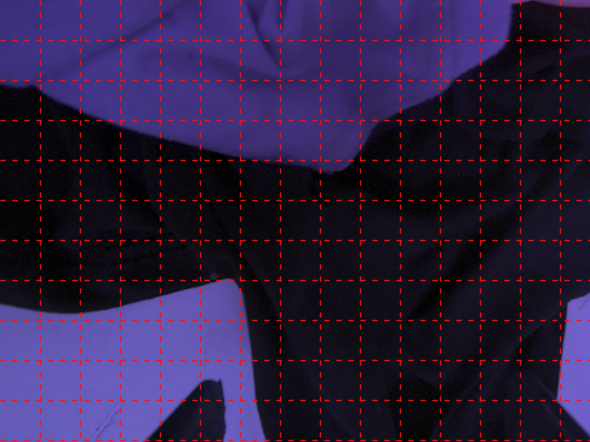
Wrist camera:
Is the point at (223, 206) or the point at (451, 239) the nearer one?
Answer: the point at (223, 206)
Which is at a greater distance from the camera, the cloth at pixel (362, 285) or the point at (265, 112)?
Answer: the cloth at pixel (362, 285)
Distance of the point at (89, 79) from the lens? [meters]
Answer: 0.104 metres
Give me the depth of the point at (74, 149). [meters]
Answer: 0.119 metres
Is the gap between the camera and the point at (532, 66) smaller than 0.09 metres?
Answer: no
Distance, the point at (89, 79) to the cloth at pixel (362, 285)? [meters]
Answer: 0.104 metres
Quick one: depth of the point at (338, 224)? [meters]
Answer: 0.142 metres
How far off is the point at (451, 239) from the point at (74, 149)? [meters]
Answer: 0.127 metres
